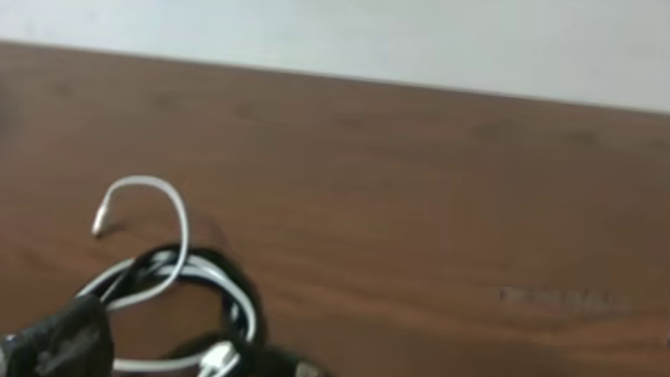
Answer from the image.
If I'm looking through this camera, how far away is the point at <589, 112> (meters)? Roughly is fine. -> Its depth is about 0.55 meters.
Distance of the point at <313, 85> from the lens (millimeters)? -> 603 millimeters, roughly.
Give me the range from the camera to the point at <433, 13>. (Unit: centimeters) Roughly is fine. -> Its depth is about 56 centimeters.
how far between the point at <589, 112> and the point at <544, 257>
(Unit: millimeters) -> They're about 246 millimeters apart.
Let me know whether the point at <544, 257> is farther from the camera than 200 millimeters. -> Yes.
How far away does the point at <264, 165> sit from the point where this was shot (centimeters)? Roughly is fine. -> 48 centimeters, roughly.
